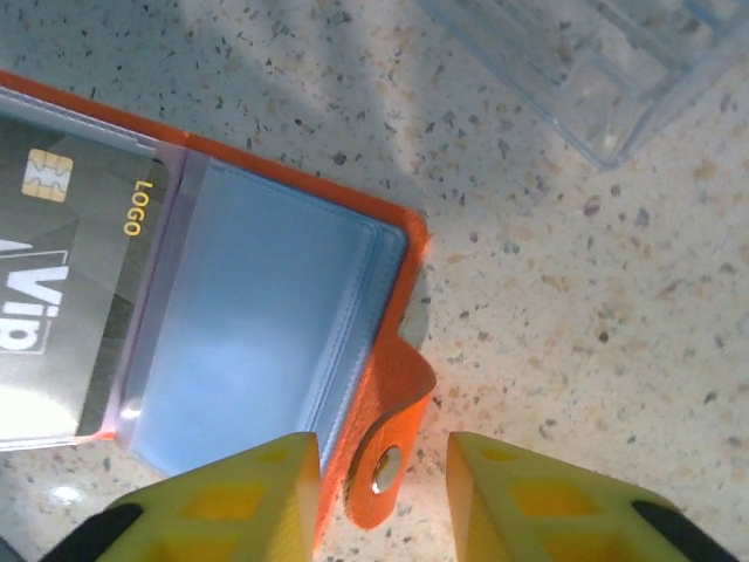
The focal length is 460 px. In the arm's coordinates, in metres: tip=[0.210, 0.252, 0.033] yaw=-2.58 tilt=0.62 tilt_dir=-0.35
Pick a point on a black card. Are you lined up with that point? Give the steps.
Black card: at (59, 293)
Going straight down, the gripper lands at: (409, 434)
Offset right in the image ≈ -0.088 m
Offset up in the image ≈ 0.034 m
Image right, in the arm's axes = (cos(yaw), sin(yaw)) = (cos(-2.58), sin(-2.58)) = (-0.846, -0.533)
Image up, in the arm's axes = (-sin(yaw), cos(yaw)) = (0.533, -0.846)
Move = offset right * image right + offset up * image up = -0.088 * (-0.846, -0.533) + 0.034 * (0.533, -0.846) = (0.093, 0.018) m
New position = tip + move = (0.210, 0.252) + (0.093, 0.018) = (0.303, 0.270) m
Distance to move = sqrt(0.093^2 + 0.018^2) = 0.095 m
Lined up (within 0.02 m)? 0.095 >= 0.02, so no
